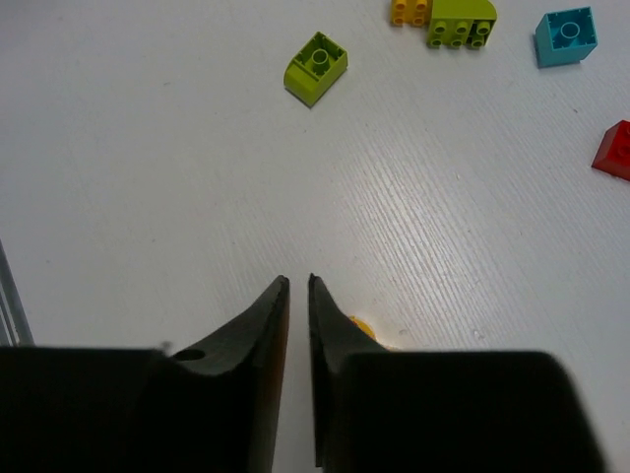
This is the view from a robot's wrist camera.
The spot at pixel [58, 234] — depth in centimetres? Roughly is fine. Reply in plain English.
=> Depth: 34 cm.
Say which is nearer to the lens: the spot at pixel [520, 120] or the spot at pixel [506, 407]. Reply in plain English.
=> I'd say the spot at pixel [506, 407].
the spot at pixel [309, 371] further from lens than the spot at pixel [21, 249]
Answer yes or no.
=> no
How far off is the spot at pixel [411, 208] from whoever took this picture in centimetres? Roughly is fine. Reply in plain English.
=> Close to 30 cm.
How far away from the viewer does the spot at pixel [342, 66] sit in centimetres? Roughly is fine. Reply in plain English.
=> Its depth is about 32 cm.
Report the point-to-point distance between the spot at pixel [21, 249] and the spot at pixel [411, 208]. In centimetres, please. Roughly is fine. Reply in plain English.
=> Straight line: 35 cm.
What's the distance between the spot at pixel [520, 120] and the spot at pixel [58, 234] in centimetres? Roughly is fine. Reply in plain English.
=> About 40 cm apart.
